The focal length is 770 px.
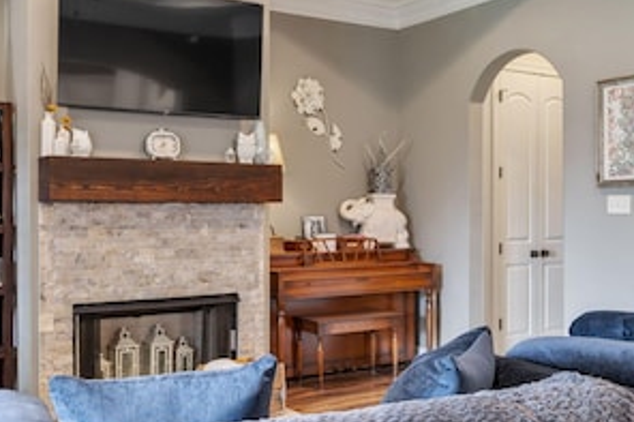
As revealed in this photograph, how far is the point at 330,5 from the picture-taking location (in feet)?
19.2

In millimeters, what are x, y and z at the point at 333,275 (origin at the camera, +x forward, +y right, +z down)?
(5323, 113, 447)

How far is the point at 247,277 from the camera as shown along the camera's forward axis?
4.76 m

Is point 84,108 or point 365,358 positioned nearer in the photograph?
point 84,108

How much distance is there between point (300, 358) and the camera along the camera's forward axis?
5.51m

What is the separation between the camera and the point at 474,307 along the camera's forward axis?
5.58 metres

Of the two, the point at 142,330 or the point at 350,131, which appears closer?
the point at 142,330

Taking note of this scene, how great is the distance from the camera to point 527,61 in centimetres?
617

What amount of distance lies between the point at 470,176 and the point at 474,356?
12.4 ft

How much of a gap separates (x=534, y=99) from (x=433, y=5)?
3.86ft

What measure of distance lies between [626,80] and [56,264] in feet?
11.1

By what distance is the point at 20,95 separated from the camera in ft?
14.2

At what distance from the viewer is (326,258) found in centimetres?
543

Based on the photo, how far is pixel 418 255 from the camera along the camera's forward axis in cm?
599

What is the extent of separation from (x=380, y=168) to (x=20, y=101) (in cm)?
273

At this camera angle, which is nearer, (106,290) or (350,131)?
(106,290)

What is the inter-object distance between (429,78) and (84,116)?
2.72 m

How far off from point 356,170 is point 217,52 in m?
1.73

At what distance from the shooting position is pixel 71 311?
4207 mm

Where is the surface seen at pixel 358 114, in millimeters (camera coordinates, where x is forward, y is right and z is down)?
(6027, 330, -758)

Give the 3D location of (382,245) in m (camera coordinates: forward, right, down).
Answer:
(5.83, 0.50, 0.26)
